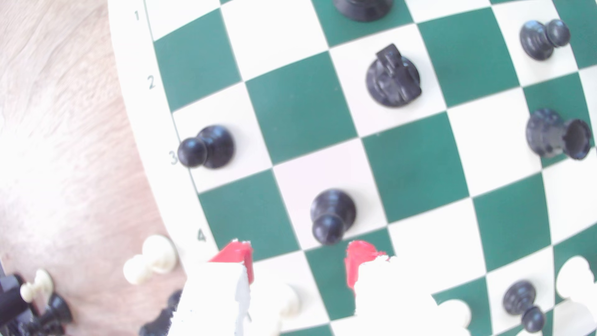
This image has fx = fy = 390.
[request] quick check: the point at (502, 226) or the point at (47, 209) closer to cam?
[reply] The point at (502, 226)
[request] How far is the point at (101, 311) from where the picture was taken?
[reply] Approximately 7.5 inches
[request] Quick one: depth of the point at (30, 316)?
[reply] Approximately 8.0 inches
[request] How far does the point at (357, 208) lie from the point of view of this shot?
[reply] Approximately 6.2 inches
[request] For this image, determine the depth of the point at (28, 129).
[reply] Approximately 7.1 inches
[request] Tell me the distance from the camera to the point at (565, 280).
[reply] Approximately 5.5 inches
